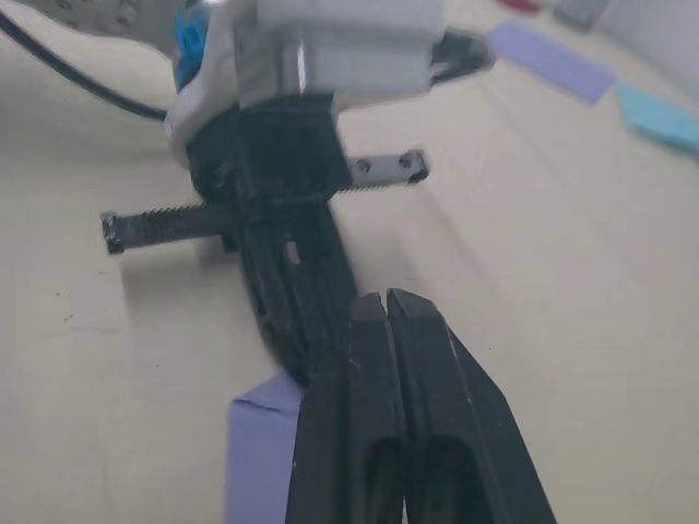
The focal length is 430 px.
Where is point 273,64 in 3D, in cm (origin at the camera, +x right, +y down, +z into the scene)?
(-1.8, -4.5, 9.9)

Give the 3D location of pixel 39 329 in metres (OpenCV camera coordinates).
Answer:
(-0.107, 0.024, 0.146)

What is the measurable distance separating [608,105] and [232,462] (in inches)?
21.36

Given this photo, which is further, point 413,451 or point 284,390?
point 284,390

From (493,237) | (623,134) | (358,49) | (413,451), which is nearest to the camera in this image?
(413,451)

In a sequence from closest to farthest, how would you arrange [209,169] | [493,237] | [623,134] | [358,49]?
1. [358,49]
2. [209,169]
3. [493,237]
4. [623,134]

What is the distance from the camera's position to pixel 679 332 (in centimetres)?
25.1

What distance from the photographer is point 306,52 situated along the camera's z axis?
3.79 inches

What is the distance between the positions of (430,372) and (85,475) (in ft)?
0.38

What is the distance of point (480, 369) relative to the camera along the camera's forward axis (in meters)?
0.07

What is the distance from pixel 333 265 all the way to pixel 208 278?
0.06 meters

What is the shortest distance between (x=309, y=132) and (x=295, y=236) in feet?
0.12

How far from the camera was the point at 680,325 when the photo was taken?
10.06 inches

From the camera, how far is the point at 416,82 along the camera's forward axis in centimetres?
11.5

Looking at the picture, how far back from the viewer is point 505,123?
373 mm

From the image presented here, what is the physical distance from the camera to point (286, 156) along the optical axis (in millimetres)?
143

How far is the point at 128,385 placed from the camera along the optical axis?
143 millimetres

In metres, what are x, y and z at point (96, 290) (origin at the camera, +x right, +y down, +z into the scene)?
(-0.096, 0.012, 0.161)

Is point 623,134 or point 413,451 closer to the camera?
point 413,451

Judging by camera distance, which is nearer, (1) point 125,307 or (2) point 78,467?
(2) point 78,467

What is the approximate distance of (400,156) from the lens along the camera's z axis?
0.18 meters

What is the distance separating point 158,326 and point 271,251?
0.06 metres

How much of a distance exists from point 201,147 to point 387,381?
0.387ft
